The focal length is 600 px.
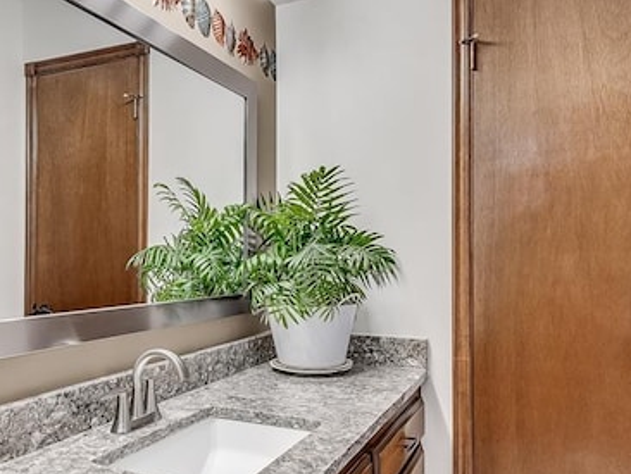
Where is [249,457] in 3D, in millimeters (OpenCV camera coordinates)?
(-167, 544, 1471)

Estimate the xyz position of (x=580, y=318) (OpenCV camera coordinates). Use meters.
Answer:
(0.79, 0.25, 1.97)

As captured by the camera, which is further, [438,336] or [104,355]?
[438,336]

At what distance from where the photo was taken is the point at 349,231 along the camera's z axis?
6.82 ft

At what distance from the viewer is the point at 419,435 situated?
2.03m

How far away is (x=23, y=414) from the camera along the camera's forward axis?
1.11 m

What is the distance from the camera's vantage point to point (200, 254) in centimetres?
186

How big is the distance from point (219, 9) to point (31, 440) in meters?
1.54

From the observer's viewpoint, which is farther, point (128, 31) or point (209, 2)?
point (209, 2)

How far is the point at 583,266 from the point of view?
1969 millimetres

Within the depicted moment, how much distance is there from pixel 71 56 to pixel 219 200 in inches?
29.3

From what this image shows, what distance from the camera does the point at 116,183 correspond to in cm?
152

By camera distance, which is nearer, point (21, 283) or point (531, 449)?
point (21, 283)

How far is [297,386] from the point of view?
1789 millimetres

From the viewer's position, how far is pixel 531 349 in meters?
2.02

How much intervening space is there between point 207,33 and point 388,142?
0.73 meters

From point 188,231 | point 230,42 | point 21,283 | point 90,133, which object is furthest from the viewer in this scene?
point 230,42

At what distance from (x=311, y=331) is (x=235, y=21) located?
1150mm

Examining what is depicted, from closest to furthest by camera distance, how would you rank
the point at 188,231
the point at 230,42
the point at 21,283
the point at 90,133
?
the point at 21,283 → the point at 90,133 → the point at 188,231 → the point at 230,42

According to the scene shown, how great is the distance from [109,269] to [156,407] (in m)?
0.36

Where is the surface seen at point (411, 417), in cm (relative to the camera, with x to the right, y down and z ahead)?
(28, 55, 189)

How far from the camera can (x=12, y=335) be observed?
1145 millimetres

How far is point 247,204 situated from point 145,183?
1.85ft
